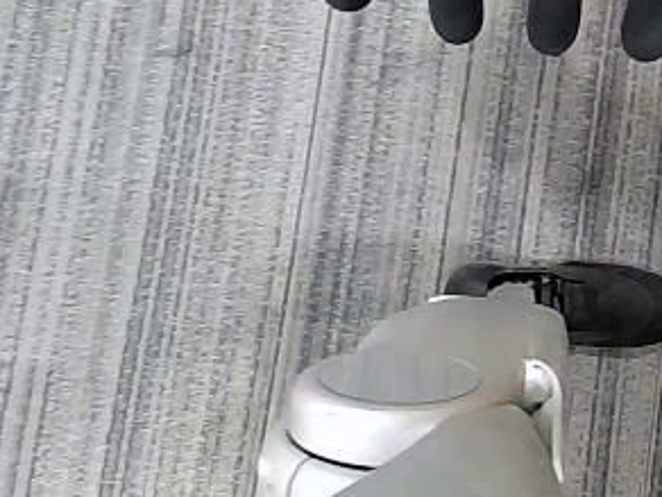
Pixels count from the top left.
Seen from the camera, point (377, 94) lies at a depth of 572 mm.
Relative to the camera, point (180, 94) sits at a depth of 595 mm.
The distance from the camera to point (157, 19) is 598 mm.
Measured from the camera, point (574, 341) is 532 mm away.
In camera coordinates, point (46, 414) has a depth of 609 mm.
